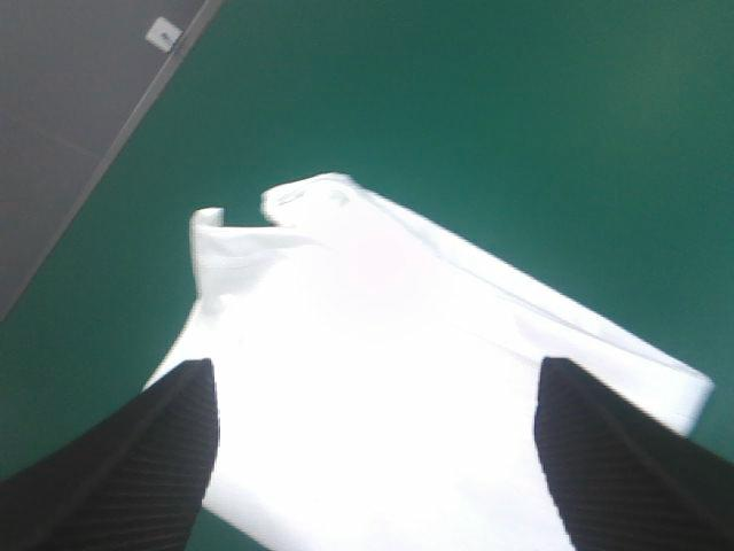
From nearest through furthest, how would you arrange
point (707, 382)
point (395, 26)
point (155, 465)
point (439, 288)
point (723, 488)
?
1. point (723, 488)
2. point (155, 465)
3. point (707, 382)
4. point (439, 288)
5. point (395, 26)

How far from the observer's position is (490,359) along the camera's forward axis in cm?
28.4

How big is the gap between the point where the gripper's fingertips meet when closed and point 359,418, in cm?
20.9

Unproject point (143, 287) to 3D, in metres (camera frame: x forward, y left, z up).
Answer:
(0.495, 0.193, -0.034)

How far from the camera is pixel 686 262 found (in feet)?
0.827

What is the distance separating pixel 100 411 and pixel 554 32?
444 millimetres

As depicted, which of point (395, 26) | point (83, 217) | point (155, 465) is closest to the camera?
point (155, 465)

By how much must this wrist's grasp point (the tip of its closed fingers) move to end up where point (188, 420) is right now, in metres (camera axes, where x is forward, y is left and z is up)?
(-0.017, 0.034, 0.001)

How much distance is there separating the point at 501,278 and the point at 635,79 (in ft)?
0.402

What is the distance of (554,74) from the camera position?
12.76 inches

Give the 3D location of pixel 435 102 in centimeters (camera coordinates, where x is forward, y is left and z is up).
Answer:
(37.0, -4.5, 9.5)

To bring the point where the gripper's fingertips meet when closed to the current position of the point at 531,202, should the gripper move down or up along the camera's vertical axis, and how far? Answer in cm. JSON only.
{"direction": "up", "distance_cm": 5.7}

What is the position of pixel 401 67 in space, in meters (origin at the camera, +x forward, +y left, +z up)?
(0.399, -0.025, 0.128)

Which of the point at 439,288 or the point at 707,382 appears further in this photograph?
the point at 439,288

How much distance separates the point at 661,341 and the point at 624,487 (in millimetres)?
187

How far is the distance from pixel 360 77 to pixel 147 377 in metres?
0.287

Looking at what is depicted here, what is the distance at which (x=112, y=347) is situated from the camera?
1.615 ft

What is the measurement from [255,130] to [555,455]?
1.346ft

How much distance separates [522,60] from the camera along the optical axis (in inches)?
13.44

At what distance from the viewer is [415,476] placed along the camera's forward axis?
0.950 ft

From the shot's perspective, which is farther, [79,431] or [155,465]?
[79,431]

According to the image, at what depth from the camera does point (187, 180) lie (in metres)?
0.509

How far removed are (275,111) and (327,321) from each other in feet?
0.650

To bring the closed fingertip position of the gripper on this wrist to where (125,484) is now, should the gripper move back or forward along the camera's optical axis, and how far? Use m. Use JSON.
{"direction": "back", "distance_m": 0.040}

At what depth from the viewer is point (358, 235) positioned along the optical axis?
36.0 cm

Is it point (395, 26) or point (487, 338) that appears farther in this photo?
point (395, 26)

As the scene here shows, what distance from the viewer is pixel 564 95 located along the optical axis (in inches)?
12.36
